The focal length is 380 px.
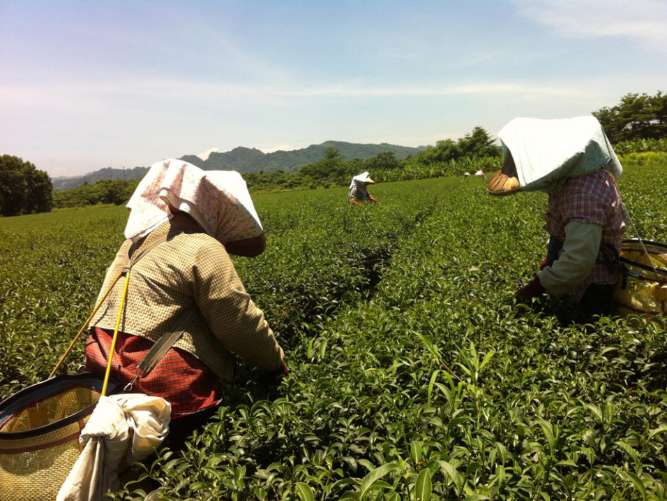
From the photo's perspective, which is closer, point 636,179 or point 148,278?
point 148,278

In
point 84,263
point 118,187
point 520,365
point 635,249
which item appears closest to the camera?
point 520,365

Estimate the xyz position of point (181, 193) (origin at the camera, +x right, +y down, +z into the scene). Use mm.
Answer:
(-876, -326, 2197)

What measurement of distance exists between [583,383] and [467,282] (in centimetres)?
180

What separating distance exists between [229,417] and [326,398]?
1.65 ft

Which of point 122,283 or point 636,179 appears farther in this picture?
point 636,179

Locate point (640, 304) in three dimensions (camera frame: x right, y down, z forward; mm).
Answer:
(2137, 374, 2647)

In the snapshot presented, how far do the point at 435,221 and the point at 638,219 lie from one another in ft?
11.6

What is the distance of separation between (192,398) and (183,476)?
21.3 inches

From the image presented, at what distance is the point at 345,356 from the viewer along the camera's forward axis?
2.48m

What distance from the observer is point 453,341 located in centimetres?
253

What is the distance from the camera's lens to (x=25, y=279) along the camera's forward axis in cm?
646

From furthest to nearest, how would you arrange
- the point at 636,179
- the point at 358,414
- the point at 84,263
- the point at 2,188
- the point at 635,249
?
the point at 2,188 → the point at 636,179 → the point at 84,263 → the point at 635,249 → the point at 358,414

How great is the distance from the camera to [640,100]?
176 feet

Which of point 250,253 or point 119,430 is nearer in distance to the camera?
point 119,430

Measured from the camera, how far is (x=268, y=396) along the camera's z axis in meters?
2.19

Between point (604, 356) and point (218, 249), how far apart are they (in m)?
2.42

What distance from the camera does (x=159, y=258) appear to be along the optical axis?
214 cm

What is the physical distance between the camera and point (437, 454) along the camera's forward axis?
1.42 meters

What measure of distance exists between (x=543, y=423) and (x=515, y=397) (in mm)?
364

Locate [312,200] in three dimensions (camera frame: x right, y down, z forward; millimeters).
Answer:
(-1146, -2663, 20453)

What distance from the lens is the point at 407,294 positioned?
12.1 feet

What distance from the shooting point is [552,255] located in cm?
327
